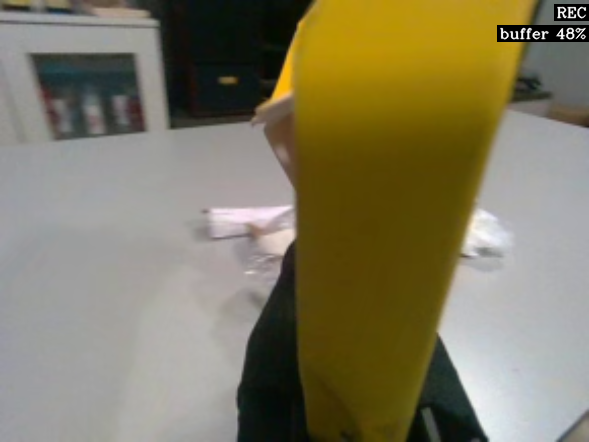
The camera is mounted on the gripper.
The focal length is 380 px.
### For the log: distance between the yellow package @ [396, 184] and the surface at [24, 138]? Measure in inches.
45.9

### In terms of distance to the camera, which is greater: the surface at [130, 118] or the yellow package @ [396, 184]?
surface at [130, 118]

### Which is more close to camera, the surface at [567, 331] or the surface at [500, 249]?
surface at [567, 331]

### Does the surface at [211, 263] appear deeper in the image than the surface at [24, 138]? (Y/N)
N

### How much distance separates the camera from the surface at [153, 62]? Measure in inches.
39.7

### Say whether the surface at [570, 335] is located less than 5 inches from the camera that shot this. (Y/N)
N

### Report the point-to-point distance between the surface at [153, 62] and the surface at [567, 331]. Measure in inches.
42.1

